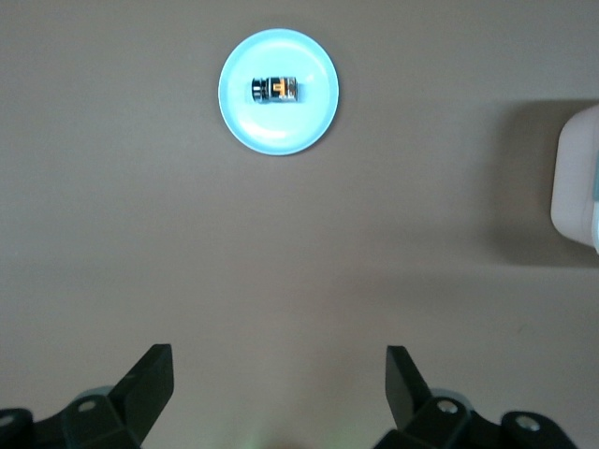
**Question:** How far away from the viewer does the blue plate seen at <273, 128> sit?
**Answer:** about 22.6 inches

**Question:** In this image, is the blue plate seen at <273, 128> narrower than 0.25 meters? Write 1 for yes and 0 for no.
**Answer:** 1

